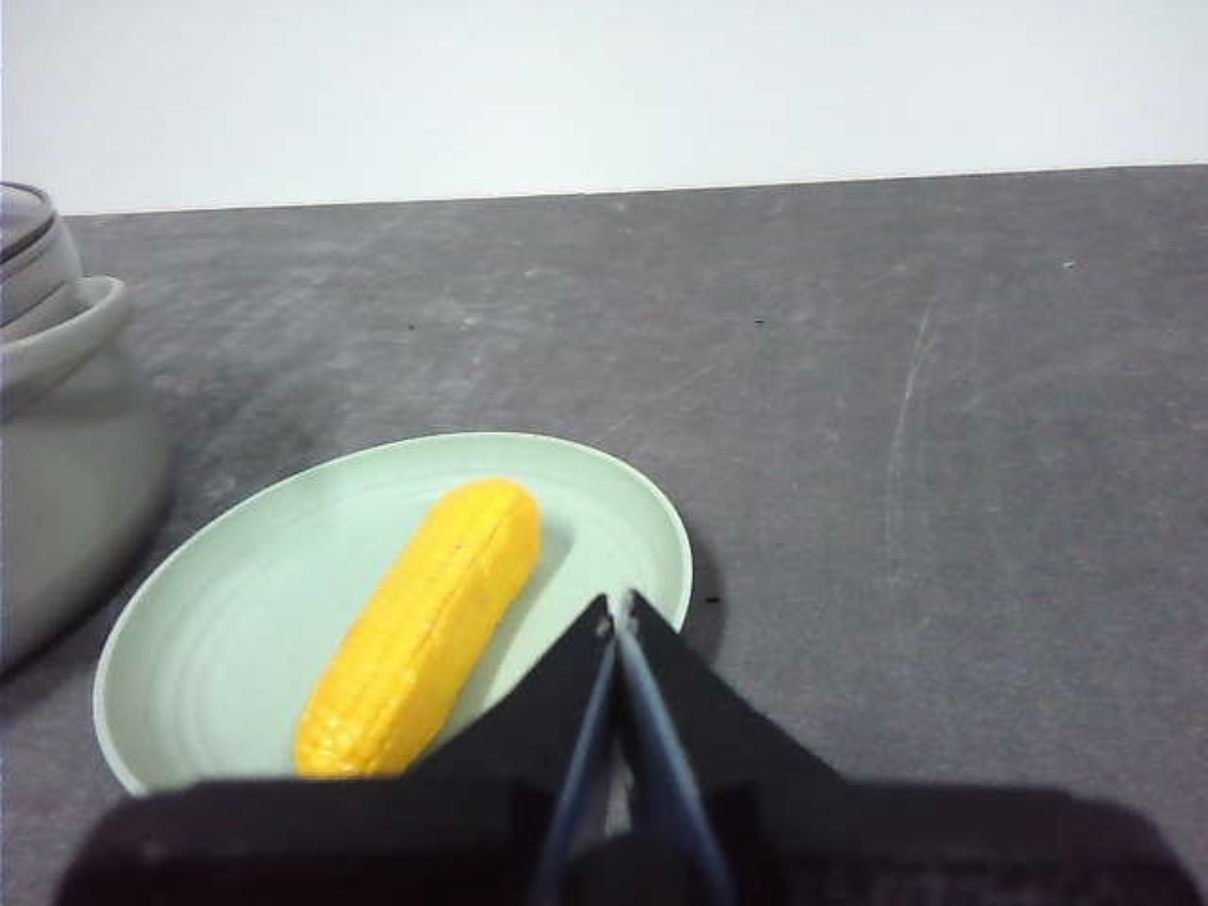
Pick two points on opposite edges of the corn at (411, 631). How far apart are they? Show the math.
Real size ≈ 3.9 cm
Opposite edges: (367, 605), (472, 666)
Size in pixels = √((472 - 367)² + (666 - 605)²) = 121 px
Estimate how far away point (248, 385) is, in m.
0.508
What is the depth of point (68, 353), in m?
0.269
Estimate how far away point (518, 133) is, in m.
0.745
